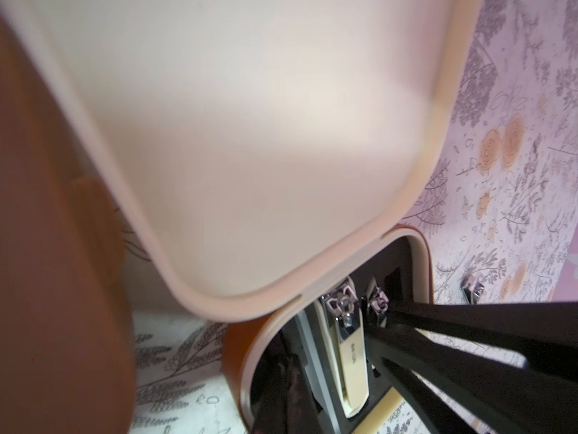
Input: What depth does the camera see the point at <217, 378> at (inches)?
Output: Roughly 3 in.
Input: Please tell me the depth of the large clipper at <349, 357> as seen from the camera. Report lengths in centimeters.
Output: Somewhere near 10 cm.
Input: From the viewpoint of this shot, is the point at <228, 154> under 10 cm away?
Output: Yes
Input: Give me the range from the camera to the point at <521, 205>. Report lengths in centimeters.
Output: The depth is 23 cm.
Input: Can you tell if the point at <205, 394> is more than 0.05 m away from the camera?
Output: Yes
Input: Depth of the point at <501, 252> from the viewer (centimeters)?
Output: 23 cm.
